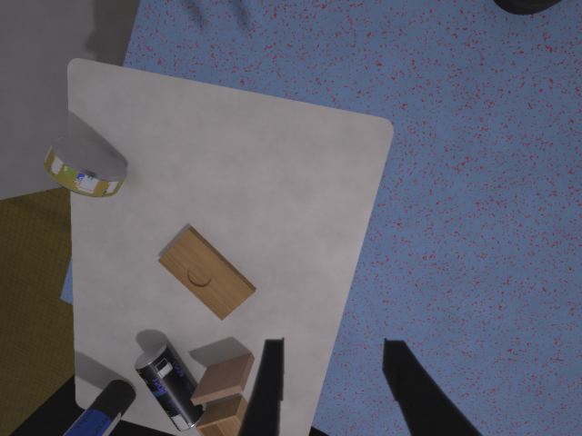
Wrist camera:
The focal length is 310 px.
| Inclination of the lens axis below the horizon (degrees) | 72 deg |
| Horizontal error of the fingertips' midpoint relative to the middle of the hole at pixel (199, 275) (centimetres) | 23.0 cm |
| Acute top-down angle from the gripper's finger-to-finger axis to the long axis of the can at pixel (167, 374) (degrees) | 62 deg |
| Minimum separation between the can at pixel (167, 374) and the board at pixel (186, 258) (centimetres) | 10.1 cm |
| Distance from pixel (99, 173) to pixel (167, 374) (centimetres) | 31.4 cm |
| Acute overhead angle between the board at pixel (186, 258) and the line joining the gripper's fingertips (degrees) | 45 deg |
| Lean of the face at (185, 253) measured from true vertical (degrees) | 90 deg |
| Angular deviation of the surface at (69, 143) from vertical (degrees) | 0 deg |
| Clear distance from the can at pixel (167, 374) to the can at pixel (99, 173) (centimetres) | 24.7 cm |
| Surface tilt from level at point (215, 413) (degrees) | 90 deg |
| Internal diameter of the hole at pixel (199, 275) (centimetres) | 3.7 cm |
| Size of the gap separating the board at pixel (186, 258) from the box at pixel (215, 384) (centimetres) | 7.2 cm |
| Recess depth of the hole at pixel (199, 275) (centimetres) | 0.5 cm |
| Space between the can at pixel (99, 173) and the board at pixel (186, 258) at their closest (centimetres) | 10.0 cm |
